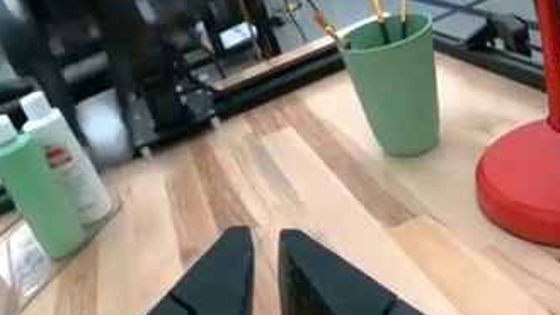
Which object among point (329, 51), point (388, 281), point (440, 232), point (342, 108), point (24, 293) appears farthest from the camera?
point (329, 51)

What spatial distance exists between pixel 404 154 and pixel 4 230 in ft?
1.714

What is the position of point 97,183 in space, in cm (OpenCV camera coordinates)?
(-21.7, 3.0, 63.7)

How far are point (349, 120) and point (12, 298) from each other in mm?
431

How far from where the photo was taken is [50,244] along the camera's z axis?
1.924ft

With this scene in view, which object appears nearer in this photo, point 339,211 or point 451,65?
point 339,211

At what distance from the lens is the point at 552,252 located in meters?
0.405

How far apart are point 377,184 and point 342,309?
47.6 cm

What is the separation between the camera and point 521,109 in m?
0.579

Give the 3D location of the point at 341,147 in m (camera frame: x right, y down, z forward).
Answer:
(0.066, -0.011, 0.627)

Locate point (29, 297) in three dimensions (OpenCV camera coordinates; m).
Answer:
(-0.260, 0.145, 0.547)

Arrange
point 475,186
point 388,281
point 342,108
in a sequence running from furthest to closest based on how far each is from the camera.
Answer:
point 342,108, point 475,186, point 388,281

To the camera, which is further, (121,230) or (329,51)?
(329,51)

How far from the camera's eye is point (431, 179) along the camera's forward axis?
1.708 feet

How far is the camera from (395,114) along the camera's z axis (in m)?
0.538

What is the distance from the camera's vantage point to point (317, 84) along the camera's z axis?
2.657ft

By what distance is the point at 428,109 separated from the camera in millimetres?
542

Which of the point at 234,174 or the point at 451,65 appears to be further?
the point at 451,65

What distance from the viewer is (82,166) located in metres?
0.612

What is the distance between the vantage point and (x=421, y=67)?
0.513 meters

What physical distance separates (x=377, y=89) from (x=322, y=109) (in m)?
0.205

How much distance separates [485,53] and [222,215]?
367 mm

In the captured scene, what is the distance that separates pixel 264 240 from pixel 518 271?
212mm
